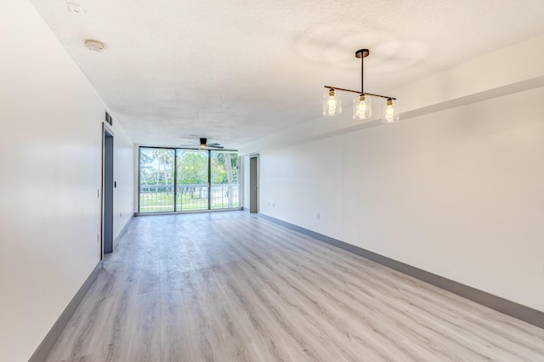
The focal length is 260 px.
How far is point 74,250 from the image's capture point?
2.50 meters

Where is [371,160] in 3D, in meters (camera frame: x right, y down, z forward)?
(1.56, -0.33, 4.05)

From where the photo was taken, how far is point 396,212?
3.62 meters

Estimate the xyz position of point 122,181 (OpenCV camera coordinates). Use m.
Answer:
(-3.32, 0.01, 5.70)

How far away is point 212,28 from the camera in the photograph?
193cm

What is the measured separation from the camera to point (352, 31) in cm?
195

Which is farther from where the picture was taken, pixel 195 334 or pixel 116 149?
pixel 116 149

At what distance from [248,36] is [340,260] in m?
3.35

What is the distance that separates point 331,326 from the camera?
7.39ft

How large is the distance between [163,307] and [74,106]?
2.16m

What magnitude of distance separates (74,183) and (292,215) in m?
4.59

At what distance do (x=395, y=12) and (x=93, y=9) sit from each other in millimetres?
2024

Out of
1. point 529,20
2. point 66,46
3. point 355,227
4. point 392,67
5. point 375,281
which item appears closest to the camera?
point 529,20

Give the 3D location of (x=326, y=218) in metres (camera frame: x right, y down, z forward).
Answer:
(1.08, 0.75, 5.05)

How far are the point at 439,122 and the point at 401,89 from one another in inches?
23.4

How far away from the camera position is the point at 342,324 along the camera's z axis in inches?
90.1

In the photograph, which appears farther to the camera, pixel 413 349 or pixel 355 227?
pixel 355 227

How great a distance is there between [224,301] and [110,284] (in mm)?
1515

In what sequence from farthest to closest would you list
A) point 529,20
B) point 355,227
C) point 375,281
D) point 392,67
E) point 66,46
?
point 355,227 > point 375,281 > point 392,67 > point 66,46 > point 529,20

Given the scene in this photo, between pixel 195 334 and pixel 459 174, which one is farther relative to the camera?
pixel 459 174

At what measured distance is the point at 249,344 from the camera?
2.01 meters

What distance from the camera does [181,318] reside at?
7.81 ft

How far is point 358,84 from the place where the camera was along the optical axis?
10.0ft
